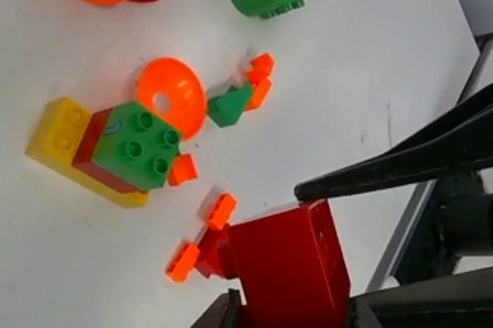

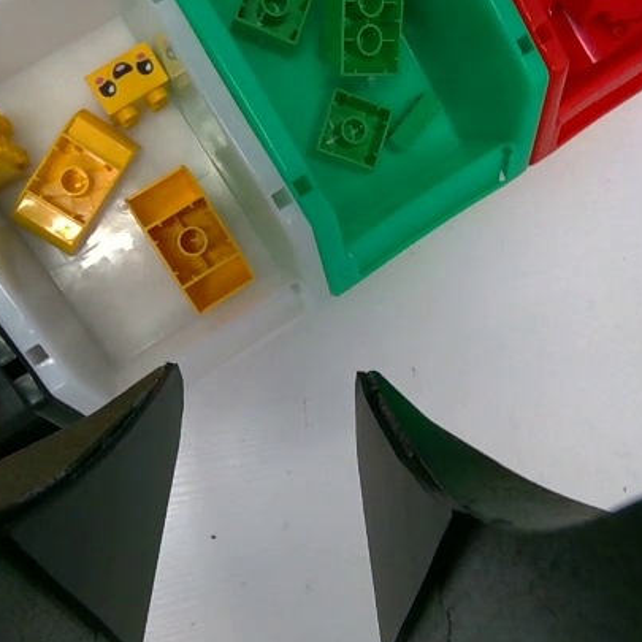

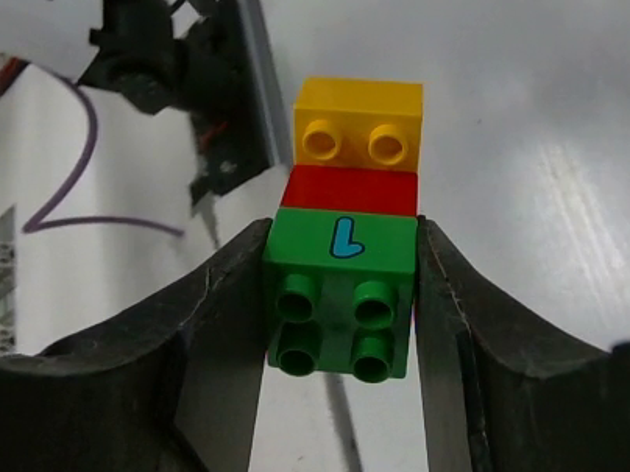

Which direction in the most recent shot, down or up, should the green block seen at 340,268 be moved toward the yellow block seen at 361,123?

Up.

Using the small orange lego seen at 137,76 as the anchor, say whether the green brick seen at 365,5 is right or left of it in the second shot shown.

Right.

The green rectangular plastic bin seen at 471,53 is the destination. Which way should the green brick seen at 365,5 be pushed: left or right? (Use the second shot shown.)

Right.

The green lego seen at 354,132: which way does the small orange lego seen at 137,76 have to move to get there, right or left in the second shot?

Right.

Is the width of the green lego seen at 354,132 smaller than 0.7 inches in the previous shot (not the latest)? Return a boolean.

False

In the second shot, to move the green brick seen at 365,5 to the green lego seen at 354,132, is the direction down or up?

Down.

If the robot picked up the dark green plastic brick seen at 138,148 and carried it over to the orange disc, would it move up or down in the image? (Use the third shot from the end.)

Up.

